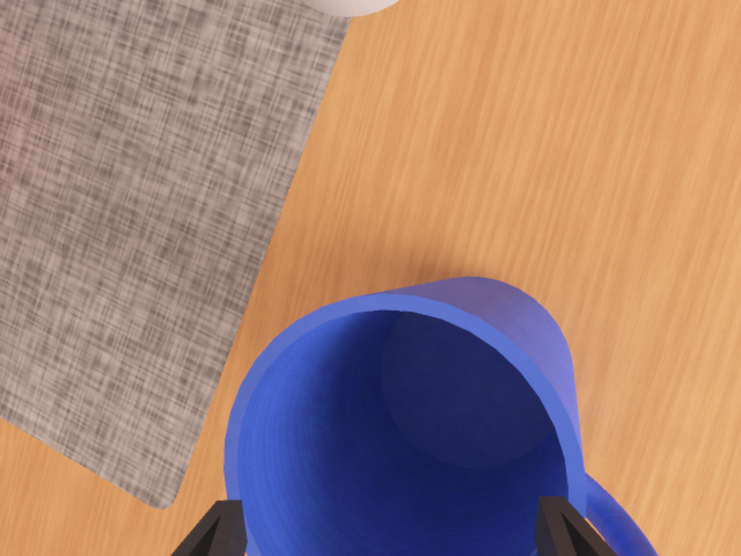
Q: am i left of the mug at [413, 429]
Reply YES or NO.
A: YES
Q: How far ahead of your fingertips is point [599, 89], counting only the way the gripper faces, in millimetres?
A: Roughly 138 millimetres
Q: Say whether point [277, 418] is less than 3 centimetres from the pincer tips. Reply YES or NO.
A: NO
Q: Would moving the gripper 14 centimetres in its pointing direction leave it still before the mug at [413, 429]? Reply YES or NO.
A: NO
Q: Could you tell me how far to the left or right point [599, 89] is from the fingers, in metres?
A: Right 0.071 metres
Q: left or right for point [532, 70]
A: Right
